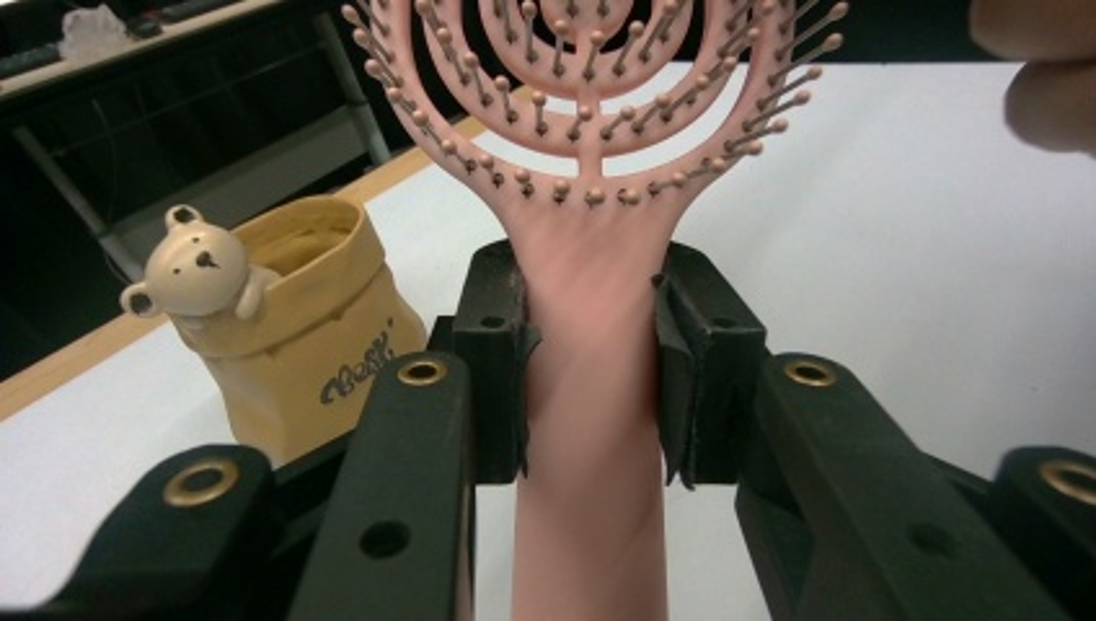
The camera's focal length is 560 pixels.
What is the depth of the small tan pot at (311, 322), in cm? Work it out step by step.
True size ≈ 7.2 cm
Opposite edges: (208, 366), (370, 225)
Size in pixels = √((370 − 208)² + (366 − 225)²) = 215 px
Distance = focal length × true size ÷ size in pixels = 560 × 7.2 ÷ 215 = 18.8 cm
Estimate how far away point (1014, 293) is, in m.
0.21
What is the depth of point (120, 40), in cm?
97.5
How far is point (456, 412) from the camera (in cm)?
6.9
